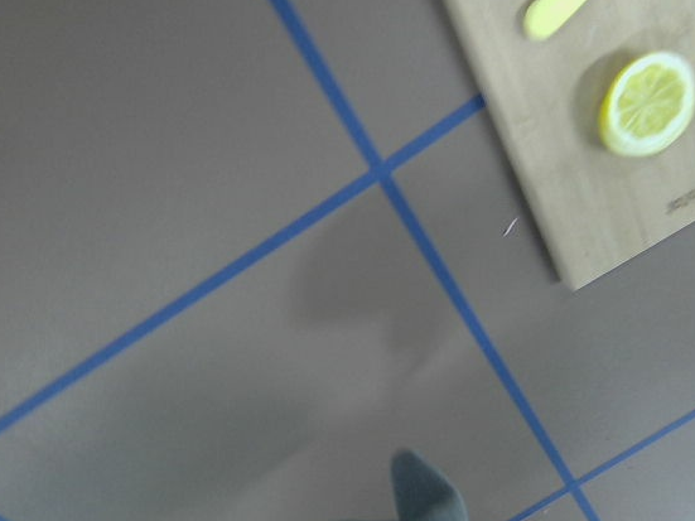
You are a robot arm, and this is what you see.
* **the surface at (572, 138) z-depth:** 39.8 centimetres
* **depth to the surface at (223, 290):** 41.0 centimetres
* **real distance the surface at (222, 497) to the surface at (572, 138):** 39.3 centimetres
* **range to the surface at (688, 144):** 42.0 centimetres
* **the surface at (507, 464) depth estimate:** 55.2 centimetres
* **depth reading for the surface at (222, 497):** 49.4 centimetres
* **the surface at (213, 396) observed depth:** 44.8 centimetres
